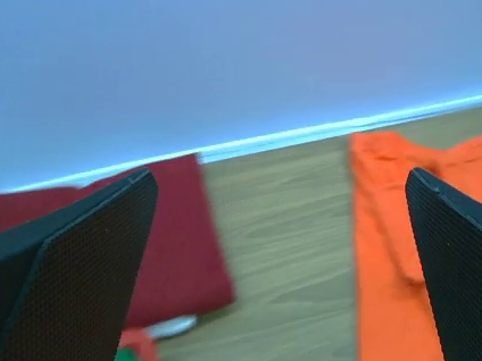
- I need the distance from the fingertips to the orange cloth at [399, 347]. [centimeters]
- 39.1 centimeters
